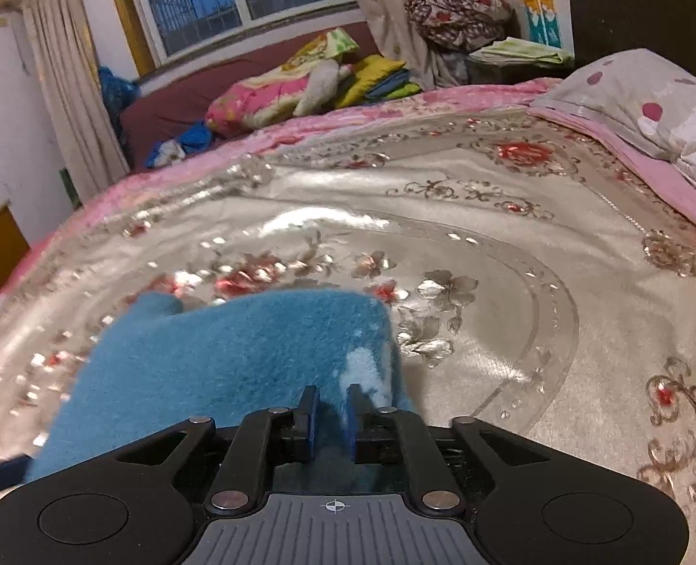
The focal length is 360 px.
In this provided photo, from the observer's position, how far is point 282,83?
1.414 m

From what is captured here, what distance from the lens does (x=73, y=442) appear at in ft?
0.398

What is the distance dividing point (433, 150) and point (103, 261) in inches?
22.87

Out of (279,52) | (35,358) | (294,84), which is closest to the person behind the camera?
(35,358)

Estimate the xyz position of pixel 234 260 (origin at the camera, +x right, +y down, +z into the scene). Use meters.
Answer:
(-0.128, -0.026, 0.395)

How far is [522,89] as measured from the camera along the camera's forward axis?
2.682ft

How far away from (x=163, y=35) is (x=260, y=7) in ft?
2.216

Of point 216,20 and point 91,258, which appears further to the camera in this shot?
point 216,20

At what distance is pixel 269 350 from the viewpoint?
158 millimetres

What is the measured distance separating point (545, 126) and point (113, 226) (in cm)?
89.3

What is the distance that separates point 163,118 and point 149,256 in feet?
5.847

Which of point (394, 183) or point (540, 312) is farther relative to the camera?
point (394, 183)

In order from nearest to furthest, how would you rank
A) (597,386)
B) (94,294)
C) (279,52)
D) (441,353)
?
(597,386)
(441,353)
(94,294)
(279,52)

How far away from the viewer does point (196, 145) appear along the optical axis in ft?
5.128

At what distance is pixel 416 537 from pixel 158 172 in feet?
4.049

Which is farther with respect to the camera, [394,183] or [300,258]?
[394,183]

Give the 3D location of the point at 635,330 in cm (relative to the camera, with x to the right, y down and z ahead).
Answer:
(21.3, 3.1, 20.2)

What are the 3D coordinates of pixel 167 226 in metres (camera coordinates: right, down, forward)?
(-0.304, -0.100, 0.553)

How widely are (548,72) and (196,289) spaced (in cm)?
128.8

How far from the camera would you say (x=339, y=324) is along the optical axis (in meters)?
0.165

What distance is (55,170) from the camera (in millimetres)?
1734

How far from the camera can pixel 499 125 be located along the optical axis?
597mm

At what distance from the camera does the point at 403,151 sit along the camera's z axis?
55.6 cm
